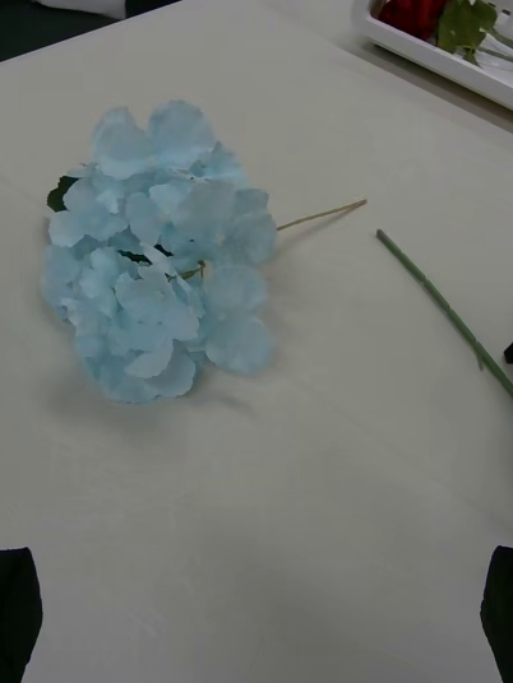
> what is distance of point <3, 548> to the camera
About 248 mm
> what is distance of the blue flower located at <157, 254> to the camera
About 259 mm
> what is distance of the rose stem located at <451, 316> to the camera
About 393 mm
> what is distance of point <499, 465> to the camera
About 327 mm
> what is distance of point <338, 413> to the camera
About 326 mm
